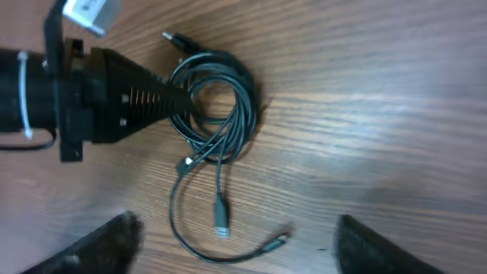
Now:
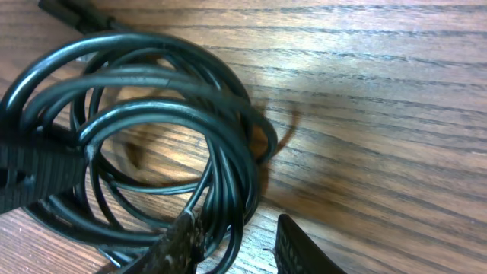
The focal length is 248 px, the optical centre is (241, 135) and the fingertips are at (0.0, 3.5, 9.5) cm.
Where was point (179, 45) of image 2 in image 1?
[229, 58]
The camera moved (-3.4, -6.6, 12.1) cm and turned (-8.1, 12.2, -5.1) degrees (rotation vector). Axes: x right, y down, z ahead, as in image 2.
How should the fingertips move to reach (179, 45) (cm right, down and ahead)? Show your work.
In image 1: (229, 58)
Lens distortion: too large to triangulate
Depth: about 8.9 cm
Right of the camera = (x - centre x) * depth / focal length = (179 - 241) * 8.9 / 248 = -2.2 cm
Down from the camera = (y - centre y) * depth / focal length = (45 - 135) * 8.9 / 248 = -3.2 cm
From the fingertips = (right, down, depth) - fingertips = (-2.2, -3.2, 8.9) - (0.0, 3.5, 9.5) = (-2.2, -6.7, -0.6) cm
Would closing now pinch that exact spot? no
